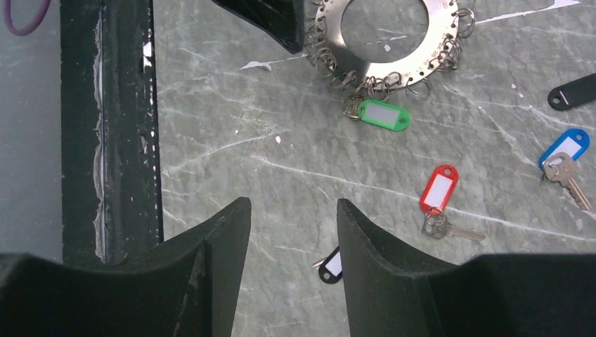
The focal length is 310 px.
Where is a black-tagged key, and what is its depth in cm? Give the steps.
Pixel: (574, 94)
Edges: (569, 82), (578, 105)
Apparent span = sqrt((578 - 569)^2 + (105 - 82)^2) = 25 px
Actual span ≈ 2.2 cm
Depth = focal length * actual span / apparent span = 310 * 2.2 / 25 = 27.3 cm
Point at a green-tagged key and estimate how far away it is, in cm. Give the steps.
Pixel: (384, 115)
Edges: (358, 108), (409, 122)
Apparent span = sqrt((409 - 358)^2 + (122 - 108)^2) = 53 px
Actual span ≈ 5.0 cm
Depth = focal length * actual span / apparent span = 310 * 5.0 / 53 = 29.2 cm
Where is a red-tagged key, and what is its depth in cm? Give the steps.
Pixel: (443, 179)
Edges: (427, 214), (450, 166)
Apparent span = sqrt((450 - 427)^2 + (214 - 166)^2) = 53 px
Actual span ≈ 5.0 cm
Depth = focal length * actual span / apparent span = 310 * 5.0 / 53 = 29.2 cm
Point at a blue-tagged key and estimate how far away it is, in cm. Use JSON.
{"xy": [572, 144], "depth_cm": 26.4}
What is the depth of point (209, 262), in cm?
8.5
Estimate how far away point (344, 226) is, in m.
0.118
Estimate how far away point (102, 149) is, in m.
0.340
